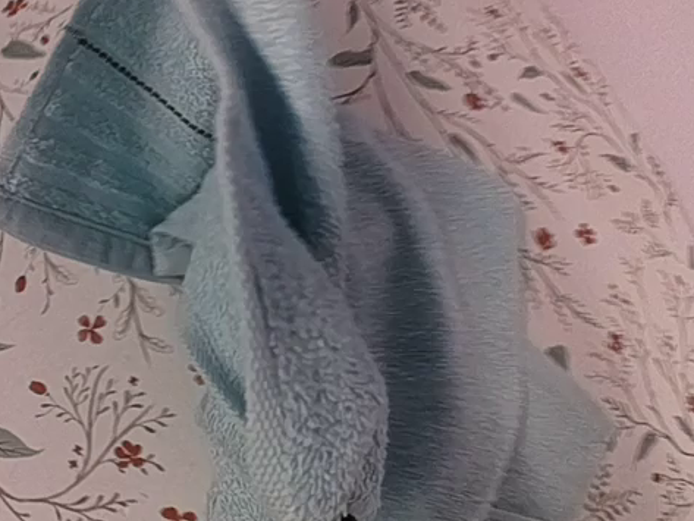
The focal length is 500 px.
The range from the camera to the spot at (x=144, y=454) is 0.186 meters.
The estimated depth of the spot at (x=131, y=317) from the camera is 0.206 meters.
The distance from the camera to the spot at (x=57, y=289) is 0.201 meters.
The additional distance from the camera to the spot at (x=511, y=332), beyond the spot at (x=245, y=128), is 0.115 meters.
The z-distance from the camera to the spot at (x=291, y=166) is 0.138 meters.
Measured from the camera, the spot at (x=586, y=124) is 0.361 meters away.
